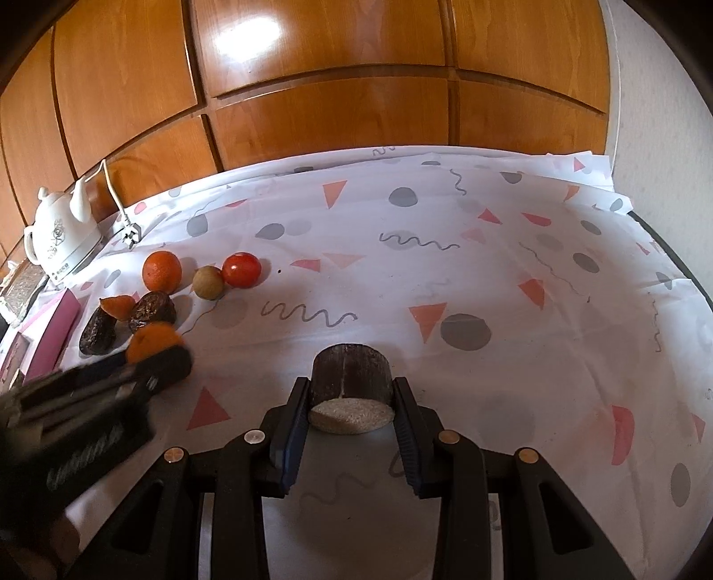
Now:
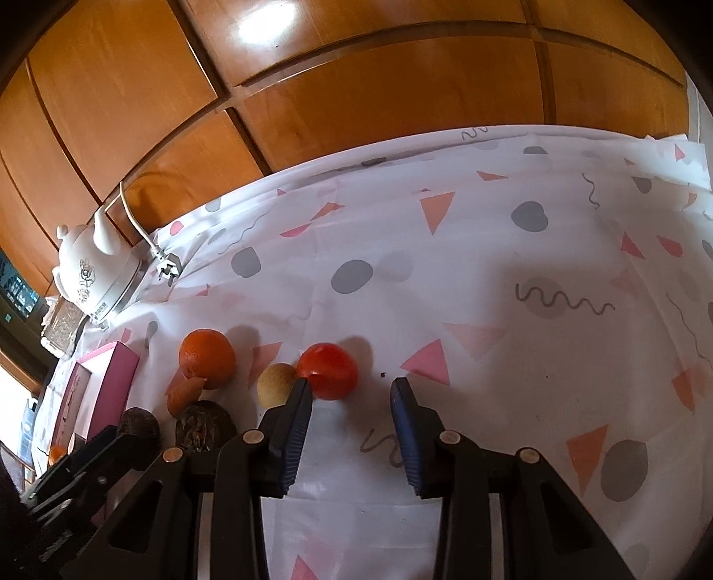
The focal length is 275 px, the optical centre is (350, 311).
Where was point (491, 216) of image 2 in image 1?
[373, 198]
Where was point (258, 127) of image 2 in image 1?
[221, 133]
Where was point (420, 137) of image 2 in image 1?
[341, 152]
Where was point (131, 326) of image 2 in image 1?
[92, 279]
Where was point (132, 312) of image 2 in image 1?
[93, 269]
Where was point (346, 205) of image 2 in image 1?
[274, 190]
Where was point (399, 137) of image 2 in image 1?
[325, 152]
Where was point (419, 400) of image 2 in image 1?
[300, 287]
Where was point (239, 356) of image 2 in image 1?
[184, 277]
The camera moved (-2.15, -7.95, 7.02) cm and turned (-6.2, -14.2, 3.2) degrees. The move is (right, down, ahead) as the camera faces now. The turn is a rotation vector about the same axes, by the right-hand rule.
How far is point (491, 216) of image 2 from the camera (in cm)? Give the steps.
Match in image 1: (373, 198)
Lens distortion: too large to triangulate
Estimated depth ≈ 16.9 cm
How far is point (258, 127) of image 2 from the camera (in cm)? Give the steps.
Match in image 1: (221, 133)
Lens distortion: too large to triangulate
Estimated depth ≈ 27.8 cm
